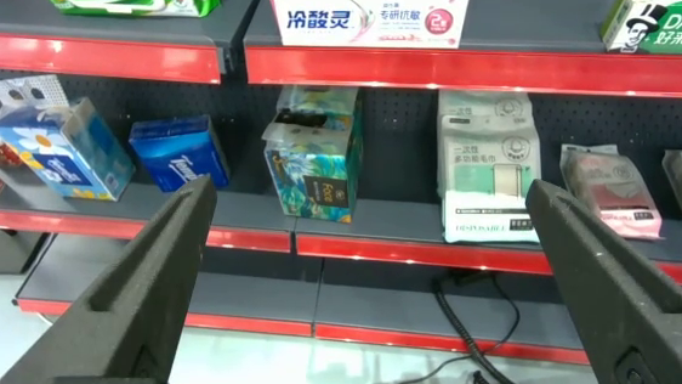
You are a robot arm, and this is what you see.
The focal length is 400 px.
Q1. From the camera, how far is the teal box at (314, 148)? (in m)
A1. About 0.627 m.

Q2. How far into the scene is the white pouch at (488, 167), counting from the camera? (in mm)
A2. 723 mm, roughly.

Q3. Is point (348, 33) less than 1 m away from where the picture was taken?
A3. Yes.

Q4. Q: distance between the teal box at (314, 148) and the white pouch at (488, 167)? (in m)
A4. Roughly 0.324 m.

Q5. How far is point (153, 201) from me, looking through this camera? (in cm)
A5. 82.4 cm or so.

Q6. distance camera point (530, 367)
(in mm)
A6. The depth is 1052 mm.

